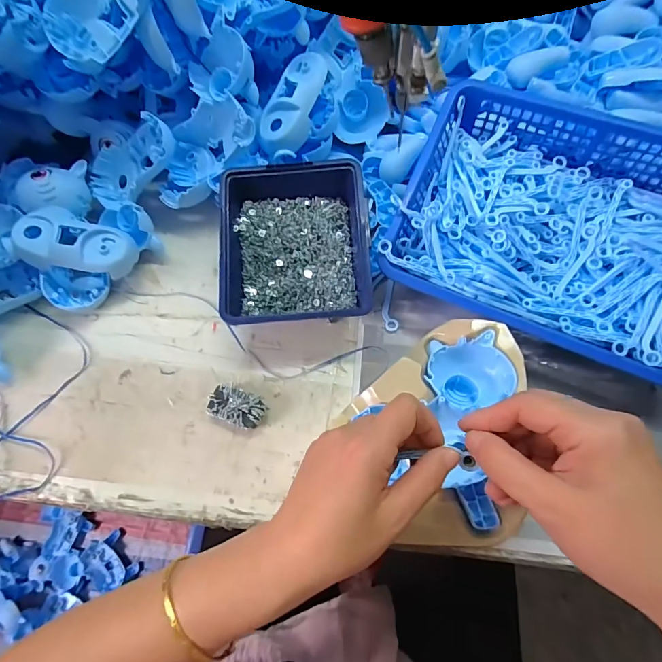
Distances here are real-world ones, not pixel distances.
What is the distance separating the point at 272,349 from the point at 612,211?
1.192 ft

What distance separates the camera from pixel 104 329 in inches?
16.44

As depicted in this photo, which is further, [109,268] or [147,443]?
[109,268]

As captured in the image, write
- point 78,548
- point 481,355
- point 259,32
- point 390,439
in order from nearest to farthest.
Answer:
point 390,439
point 481,355
point 259,32
point 78,548

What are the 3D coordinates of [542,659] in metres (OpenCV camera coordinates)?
(0.450, 0.698, 0.819)

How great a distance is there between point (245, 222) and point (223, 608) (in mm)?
333

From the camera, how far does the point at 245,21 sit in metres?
0.398

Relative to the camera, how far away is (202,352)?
404 mm

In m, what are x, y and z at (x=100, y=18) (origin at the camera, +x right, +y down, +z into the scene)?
(-0.220, -0.298, 0.368)

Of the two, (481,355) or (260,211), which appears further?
(260,211)

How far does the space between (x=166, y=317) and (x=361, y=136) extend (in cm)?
31.5

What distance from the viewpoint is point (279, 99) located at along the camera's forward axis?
420 millimetres

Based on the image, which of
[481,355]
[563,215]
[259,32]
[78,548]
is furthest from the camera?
[78,548]

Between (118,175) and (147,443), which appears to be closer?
(147,443)

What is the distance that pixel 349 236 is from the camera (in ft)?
1.333

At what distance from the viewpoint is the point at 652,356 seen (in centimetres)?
34.3

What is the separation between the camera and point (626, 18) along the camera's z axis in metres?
0.430

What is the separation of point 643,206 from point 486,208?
0.152 m

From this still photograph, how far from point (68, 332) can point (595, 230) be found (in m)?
0.552

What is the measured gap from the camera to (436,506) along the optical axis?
30.1 cm

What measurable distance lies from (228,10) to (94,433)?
0.434 meters

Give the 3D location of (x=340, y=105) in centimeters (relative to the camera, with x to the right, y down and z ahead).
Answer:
(1.1, -27.5, 47.0)

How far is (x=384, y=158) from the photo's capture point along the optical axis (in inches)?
17.87
